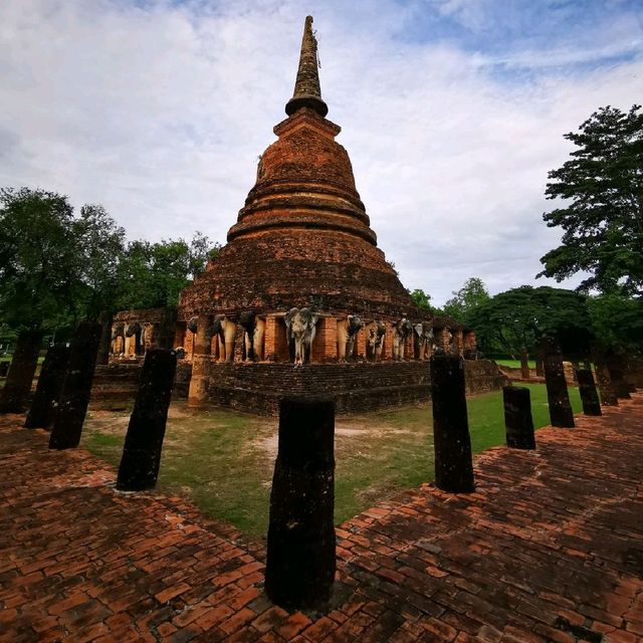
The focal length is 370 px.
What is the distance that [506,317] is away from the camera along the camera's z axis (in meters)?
33.7

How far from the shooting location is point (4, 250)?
22.9 meters

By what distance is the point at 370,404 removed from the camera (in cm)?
907

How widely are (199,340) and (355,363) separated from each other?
4255 mm

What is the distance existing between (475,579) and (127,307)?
26.8 metres

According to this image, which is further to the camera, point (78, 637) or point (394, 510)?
point (394, 510)

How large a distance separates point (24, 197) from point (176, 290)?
35.2 feet

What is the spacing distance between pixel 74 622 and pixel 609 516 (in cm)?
402

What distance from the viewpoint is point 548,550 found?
2654 millimetres

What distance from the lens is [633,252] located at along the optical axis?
16.8 m

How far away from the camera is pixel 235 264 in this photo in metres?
13.0

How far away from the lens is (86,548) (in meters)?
2.57

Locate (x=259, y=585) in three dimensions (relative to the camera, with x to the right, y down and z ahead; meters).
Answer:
(-0.37, 1.57, 2.19)

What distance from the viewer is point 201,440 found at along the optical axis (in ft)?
19.5

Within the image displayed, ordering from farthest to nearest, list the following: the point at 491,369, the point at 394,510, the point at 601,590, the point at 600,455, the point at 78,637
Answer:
1. the point at 491,369
2. the point at 600,455
3. the point at 394,510
4. the point at 601,590
5. the point at 78,637

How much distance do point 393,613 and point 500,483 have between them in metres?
2.56

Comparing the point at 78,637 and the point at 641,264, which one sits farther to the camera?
the point at 641,264

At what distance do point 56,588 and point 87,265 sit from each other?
26.5 meters

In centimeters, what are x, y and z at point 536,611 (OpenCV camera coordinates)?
(118, 160, 202)

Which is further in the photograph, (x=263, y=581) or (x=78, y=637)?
(x=263, y=581)

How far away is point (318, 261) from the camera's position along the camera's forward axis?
12141 mm

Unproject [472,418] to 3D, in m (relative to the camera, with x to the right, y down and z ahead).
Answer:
(3.53, 2.26, 8.55)

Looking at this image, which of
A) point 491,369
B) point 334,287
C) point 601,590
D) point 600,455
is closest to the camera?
point 601,590
